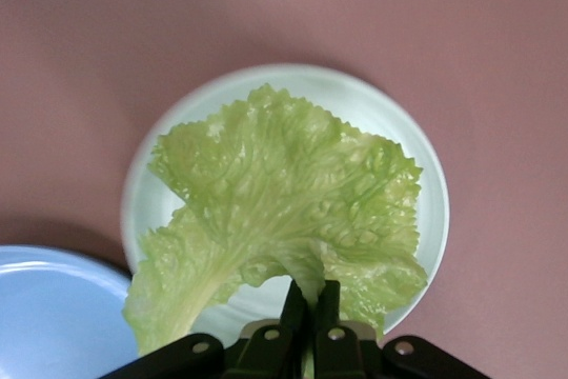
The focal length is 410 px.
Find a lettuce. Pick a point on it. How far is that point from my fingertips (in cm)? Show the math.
Where the fingertips would meet: pixel (314, 319), depth ≈ 16.4 cm
Lettuce: pixel (292, 193), depth ≈ 14.4 cm
Forward = object depth - fingertip depth = 14.4 - 16.4 = -2.0 cm
Right of the fingertips ≈ -0.6 cm
Down from the fingertips ≈ -5.3 cm
Distance = √(forward² + right² + down²) = √((-2.0)² + (-0.6)² + (-5.3)²) = 5.7 cm
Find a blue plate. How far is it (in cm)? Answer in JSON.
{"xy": [66, 335], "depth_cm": 27.3}
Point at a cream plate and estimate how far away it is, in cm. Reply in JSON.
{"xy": [359, 103], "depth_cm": 24.7}
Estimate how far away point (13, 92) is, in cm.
23.8
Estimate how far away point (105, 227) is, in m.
0.265
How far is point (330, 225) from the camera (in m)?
0.147
